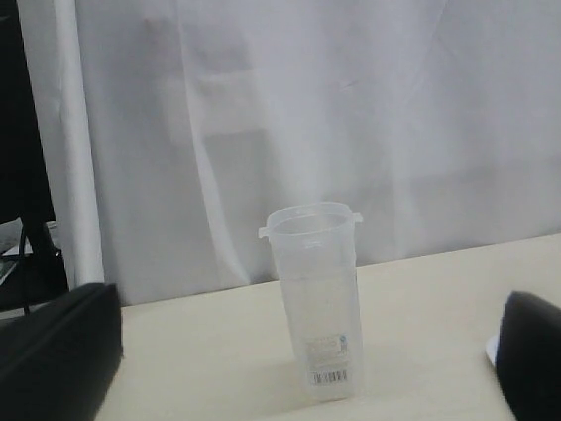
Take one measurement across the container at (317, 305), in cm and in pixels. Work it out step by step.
True span ~ 17.5 cm
Edges: (310, 204), (310, 394)
Span in the image = 394 - 204 = 190 px
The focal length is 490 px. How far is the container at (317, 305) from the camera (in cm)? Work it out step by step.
Distance = focal length * true span / span in the image = 490 * 17.5 / 190 = 45.1 cm
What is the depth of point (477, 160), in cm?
67.3
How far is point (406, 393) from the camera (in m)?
0.445
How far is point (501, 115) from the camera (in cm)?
65.7
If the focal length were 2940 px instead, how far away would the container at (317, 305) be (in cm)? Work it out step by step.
Distance = focal length * true span / span in the image = 2940 * 17.5 / 190 = 270.8 cm
